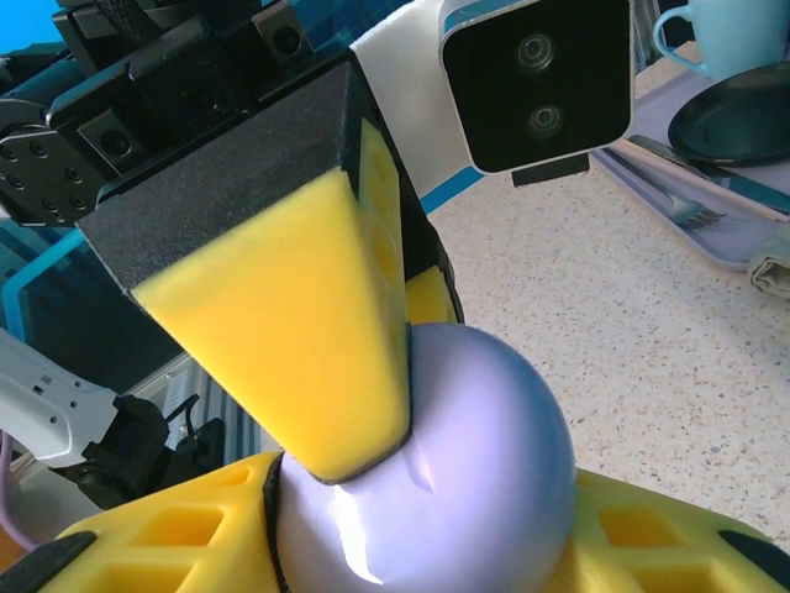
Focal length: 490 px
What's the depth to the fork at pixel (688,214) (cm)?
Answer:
Its depth is about 42.0cm.
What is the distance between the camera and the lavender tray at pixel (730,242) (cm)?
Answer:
38.3cm, roughly.
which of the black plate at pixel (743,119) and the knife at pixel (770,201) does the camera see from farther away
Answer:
Looks like the black plate.
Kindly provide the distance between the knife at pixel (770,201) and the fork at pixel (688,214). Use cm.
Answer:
They're about 5.8cm apart.
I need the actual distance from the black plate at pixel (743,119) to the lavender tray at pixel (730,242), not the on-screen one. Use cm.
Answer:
roughly 16.3cm
